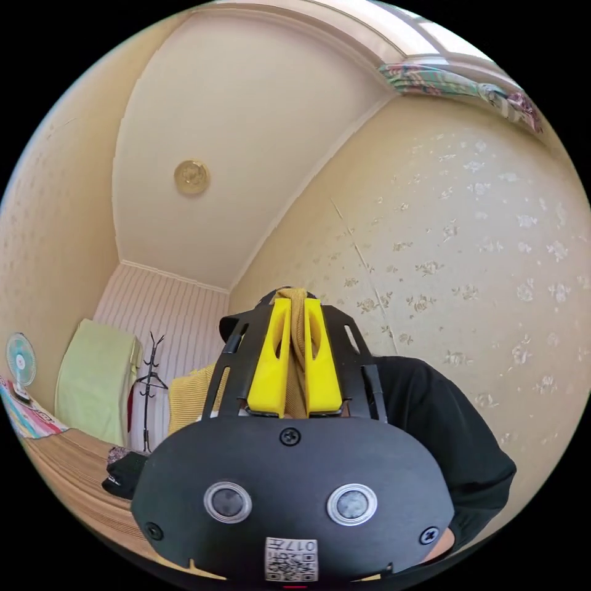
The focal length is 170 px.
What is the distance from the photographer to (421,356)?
0.464 meters
